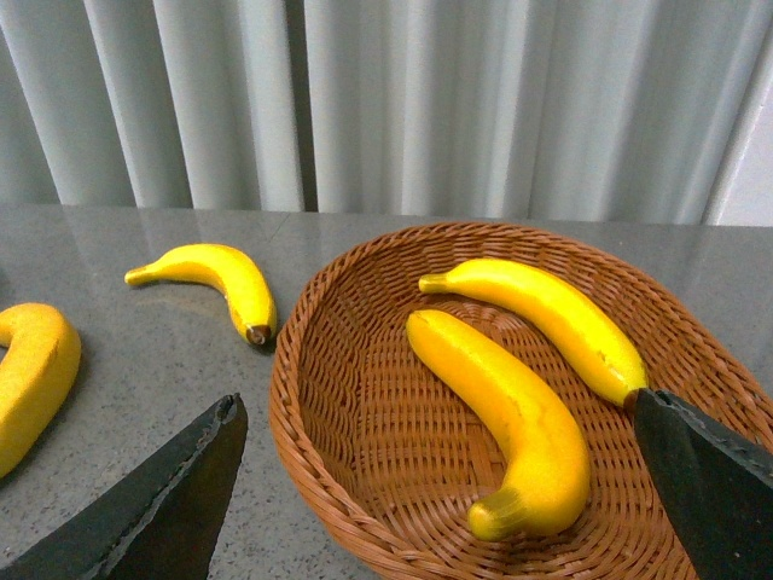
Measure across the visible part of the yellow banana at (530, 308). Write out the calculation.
True span ≈ 16.0 cm
Endpoints: (458, 266), (645, 375)
Span in the image = √((645 - 458)² + (375 - 266)²) = 216 px
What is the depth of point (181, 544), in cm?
7.8
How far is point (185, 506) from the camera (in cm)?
7.8
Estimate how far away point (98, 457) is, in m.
0.286
